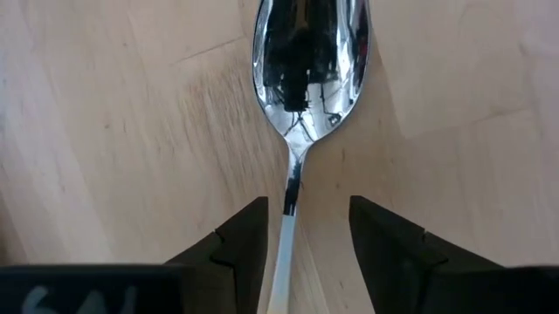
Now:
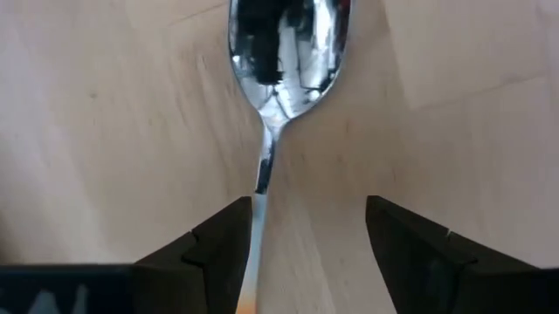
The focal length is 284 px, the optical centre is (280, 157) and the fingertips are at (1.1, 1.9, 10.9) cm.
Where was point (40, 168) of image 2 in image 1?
[52, 182]
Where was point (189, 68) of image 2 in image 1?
[196, 100]
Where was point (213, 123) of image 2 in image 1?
[217, 149]
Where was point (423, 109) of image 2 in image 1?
[416, 139]
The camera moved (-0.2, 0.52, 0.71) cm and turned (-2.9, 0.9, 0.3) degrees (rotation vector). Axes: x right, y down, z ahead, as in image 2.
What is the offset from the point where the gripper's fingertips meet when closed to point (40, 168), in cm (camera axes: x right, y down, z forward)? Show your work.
Match in image 1: (52, 182)
Lens distortion: small
Corrected for the turn = (52, 182) rotated by (2.9, -0.9, -0.3) degrees = (45, 169)
Disparity in x = 45 − 40 = 5 px, too small to triangulate
Depth by eye ≈ 13.0 cm
Right of the camera ≈ -11.2 cm
Down from the camera ≈ 0.5 cm
Offset = (right, down, depth) − fingertips = (-11.2, 0.5, 13.0) − (1.1, 1.9, 10.9) = (-12.3, -1.4, 2.1) cm
Would closing now pinch that exact spot? no
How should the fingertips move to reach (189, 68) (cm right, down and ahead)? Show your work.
Match in image 1: (196, 100)
Lens distortion: small
Corrected for the turn = (196, 100) rotated by (2.9, -0.9, -0.3) degrees = (190, 85)
Disparity in y = 85 − 68 = 17 px
Pixels from centre = 85 − 157 = -72 px
Depth = (focal length × move down − pixels from centre × move ahead) ÷ disparity = (284 × 0.52 − (-72) × 0.71) ÷ 17 = (147.68 − (-51.12)) ÷ 17 = 198.8 ÷ 17 = 11.7 cm
Right of the camera = (x − centre x) × depth ÷ focal length = (189 − 280) × 11.7 ÷ 284 = -3.7 cm
Down from the camera = (y − centre y) × depth ÷ focal length = (68 − 157) × 11.7 ÷ 284 = -3.7 cm
Offset = (right, down, depth) − fingertips = (-3.7, -3.7, 11.7) − (1.1, 1.9, 10.9) = (-4.8, -5.6, 0.8) cm
Would closing now pinch that exact spot? no
